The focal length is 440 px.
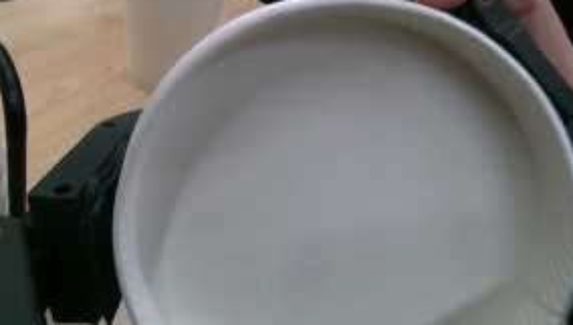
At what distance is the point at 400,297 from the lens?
8.5 cm

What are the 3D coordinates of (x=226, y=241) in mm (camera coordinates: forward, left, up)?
(83, 11, -15)

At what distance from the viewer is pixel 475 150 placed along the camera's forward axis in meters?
0.084

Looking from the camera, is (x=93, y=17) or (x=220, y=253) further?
(x=93, y=17)

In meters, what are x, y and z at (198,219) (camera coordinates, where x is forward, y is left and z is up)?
(0.082, 0.016, -0.010)

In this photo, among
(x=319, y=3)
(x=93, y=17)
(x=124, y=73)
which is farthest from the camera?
(x=93, y=17)

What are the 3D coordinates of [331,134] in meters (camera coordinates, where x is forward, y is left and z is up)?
(0.083, -0.008, 0.005)

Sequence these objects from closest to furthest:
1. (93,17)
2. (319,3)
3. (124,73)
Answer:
(319,3) → (124,73) → (93,17)

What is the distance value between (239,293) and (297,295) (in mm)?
11

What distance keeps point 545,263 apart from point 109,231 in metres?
0.078

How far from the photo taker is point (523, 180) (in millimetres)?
83

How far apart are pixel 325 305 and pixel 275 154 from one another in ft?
0.098

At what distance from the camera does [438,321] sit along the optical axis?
0.278ft

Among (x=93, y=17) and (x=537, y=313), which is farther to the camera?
(x=93, y=17)

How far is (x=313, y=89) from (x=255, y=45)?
14 mm

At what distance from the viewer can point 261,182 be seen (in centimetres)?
8.3

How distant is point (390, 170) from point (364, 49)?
2.3 cm

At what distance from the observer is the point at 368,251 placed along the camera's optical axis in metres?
0.085

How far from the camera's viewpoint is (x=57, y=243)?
0.071 m

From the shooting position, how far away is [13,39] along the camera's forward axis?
1.180 ft

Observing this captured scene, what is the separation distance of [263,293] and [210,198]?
0.020m

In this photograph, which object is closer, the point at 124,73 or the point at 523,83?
the point at 523,83

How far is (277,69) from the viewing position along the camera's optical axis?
7.9cm
